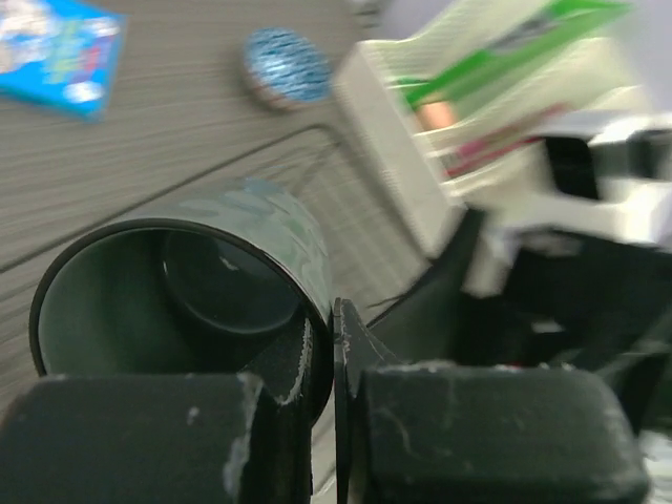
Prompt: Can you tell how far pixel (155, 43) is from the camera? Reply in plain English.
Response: From where the picture was taken, pixel (155, 43) is about 0.508 m away.

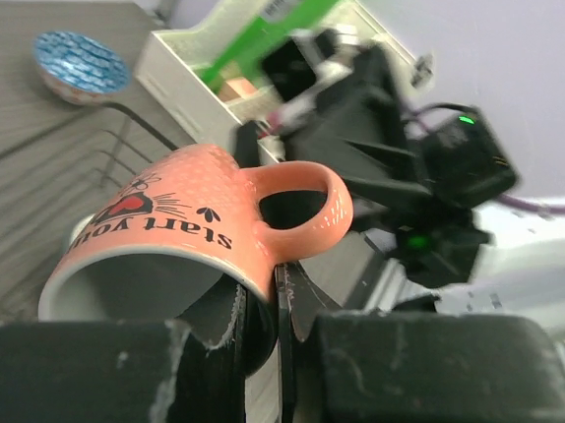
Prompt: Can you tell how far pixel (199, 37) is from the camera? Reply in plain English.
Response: From where the picture was taken, pixel (199, 37) is about 0.658 m away.

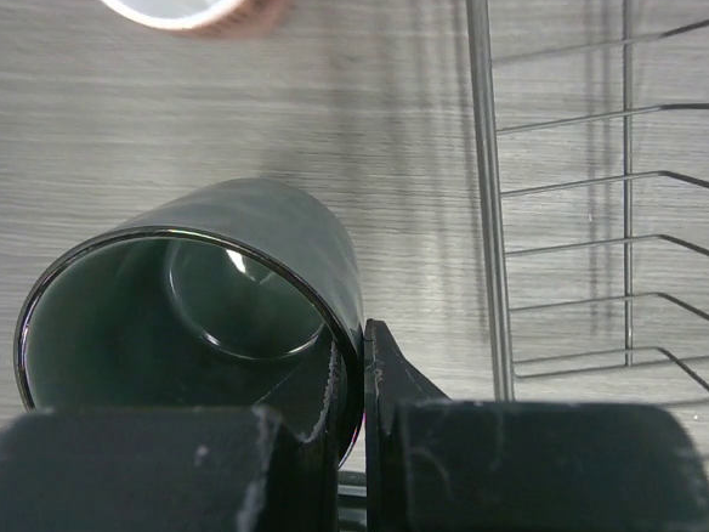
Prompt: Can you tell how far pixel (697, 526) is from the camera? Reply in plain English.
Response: From where the picture was taken, pixel (697, 526) is about 0.029 m away.

